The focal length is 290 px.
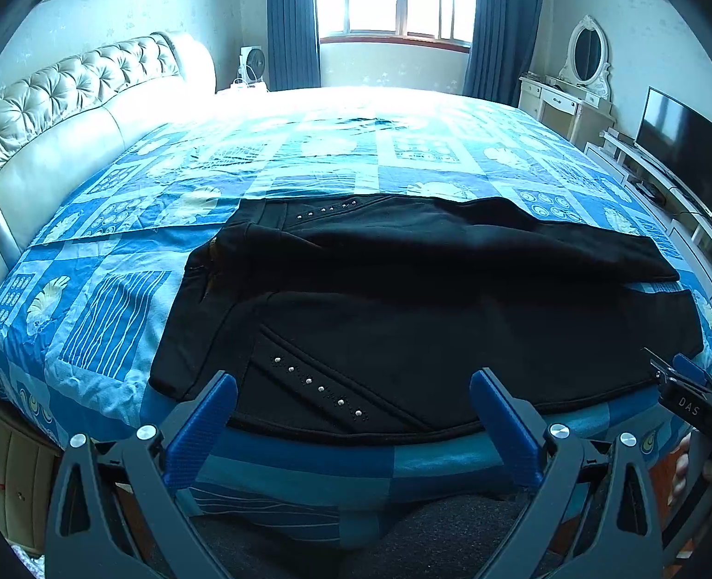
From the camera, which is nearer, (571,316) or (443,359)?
(443,359)

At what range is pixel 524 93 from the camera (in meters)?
2.08

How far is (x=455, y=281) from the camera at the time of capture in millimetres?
279

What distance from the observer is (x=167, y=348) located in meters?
0.22

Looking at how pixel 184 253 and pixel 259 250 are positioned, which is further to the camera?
pixel 184 253

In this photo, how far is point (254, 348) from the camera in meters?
0.23

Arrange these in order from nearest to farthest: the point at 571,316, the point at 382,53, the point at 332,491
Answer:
1. the point at 332,491
2. the point at 571,316
3. the point at 382,53

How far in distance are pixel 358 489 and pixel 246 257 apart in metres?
0.24

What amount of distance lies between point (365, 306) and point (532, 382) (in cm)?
16.7

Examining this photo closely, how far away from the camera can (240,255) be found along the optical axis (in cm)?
28.5

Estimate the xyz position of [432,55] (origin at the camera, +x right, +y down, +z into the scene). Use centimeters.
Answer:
(81.4, -246.3, 217.4)

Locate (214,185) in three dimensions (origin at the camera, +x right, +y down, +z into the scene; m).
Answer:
(-0.269, -0.199, 0.470)

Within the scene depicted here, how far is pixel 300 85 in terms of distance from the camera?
2356 mm

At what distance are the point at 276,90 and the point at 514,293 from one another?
3114 mm

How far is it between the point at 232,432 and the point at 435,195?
413 millimetres

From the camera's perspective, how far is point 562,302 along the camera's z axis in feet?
0.87

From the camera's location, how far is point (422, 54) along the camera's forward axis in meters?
2.18

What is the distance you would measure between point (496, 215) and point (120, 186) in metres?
0.86

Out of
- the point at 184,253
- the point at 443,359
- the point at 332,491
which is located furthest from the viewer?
the point at 184,253

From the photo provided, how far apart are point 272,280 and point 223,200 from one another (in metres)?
0.24

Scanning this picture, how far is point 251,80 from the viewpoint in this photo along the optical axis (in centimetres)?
191.6

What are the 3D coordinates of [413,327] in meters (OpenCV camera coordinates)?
(0.050, 0.033, 0.244)

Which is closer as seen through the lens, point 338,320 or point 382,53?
point 338,320
